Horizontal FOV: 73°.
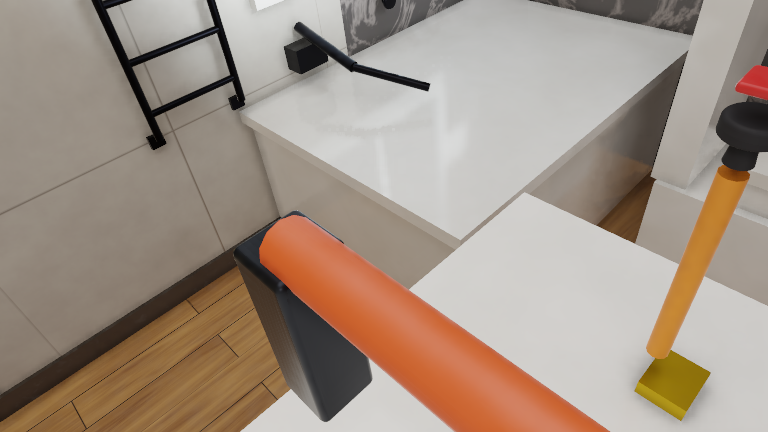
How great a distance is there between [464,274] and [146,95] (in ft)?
3.820

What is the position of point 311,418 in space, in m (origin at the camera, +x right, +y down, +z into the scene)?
(-0.081, 0.226, 0.581)

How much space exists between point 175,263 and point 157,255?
7.9 centimetres

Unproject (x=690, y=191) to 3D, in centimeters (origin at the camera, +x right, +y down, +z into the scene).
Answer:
(88.3, -7.1, 149.8)

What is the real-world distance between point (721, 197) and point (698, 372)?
24.8cm

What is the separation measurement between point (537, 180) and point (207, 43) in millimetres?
1021

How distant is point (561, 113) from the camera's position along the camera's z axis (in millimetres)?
1505

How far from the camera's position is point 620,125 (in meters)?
1.658

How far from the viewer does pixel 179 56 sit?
1.488 metres

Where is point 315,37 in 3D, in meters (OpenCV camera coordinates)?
(-0.216, -0.564, 1.644)

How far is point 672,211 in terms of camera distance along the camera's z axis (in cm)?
154.9

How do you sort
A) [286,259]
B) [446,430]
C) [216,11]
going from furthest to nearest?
[216,11] → [446,430] → [286,259]

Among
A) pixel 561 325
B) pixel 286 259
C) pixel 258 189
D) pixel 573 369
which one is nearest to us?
pixel 286 259

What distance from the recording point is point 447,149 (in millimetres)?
1427

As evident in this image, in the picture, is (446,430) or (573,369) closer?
(446,430)

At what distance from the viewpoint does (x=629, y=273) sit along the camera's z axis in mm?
689

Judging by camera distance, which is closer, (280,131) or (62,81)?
(62,81)

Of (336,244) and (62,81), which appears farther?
(62,81)

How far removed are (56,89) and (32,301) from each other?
0.622 metres

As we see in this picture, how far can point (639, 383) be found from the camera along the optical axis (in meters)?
0.554

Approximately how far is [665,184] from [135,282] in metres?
1.681

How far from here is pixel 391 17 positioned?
6.548 ft

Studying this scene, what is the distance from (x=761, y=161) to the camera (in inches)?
53.82
